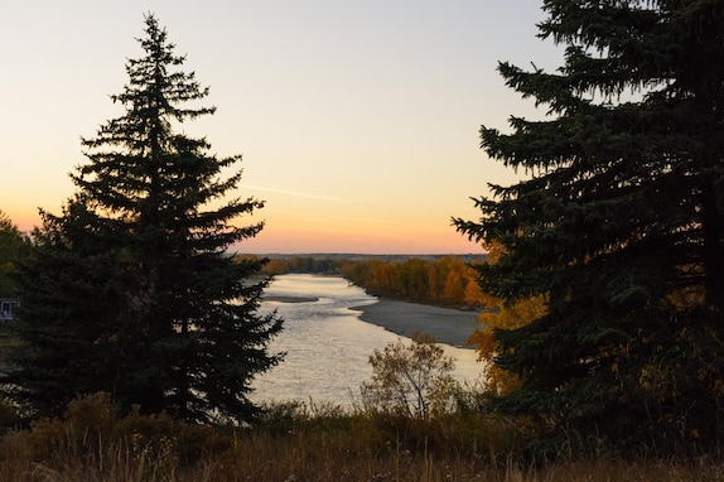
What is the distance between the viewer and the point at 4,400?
14.9m

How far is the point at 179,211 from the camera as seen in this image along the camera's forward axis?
1608cm

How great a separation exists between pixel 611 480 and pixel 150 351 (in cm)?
1319

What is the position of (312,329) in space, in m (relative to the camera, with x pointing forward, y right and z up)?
(58.59, -5.00, -8.93)

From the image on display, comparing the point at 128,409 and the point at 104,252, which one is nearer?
the point at 128,409

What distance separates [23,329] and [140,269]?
312cm

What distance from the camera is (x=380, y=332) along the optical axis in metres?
60.4

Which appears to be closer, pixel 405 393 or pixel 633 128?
pixel 633 128

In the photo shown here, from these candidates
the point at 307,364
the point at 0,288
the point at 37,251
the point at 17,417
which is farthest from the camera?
the point at 0,288

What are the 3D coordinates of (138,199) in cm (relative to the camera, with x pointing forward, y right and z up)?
(1618, -618, 113)

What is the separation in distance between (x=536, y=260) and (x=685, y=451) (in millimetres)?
2861

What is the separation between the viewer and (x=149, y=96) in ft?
54.7

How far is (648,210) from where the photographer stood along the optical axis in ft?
22.8

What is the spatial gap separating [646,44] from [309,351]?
1485 inches

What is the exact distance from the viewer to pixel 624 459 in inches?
239

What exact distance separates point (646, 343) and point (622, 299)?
1065 millimetres

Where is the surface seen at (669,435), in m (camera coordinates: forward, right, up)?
(6.69, 3.53, -2.24)

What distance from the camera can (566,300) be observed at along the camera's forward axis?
7.80 m

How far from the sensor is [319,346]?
45654 millimetres

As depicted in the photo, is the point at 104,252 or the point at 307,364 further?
the point at 307,364

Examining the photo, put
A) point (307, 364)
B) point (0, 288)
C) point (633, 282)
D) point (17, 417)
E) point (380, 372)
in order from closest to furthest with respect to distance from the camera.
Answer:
point (633, 282) → point (17, 417) → point (380, 372) → point (307, 364) → point (0, 288)

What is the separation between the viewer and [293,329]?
5760 cm

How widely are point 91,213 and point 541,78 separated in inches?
498
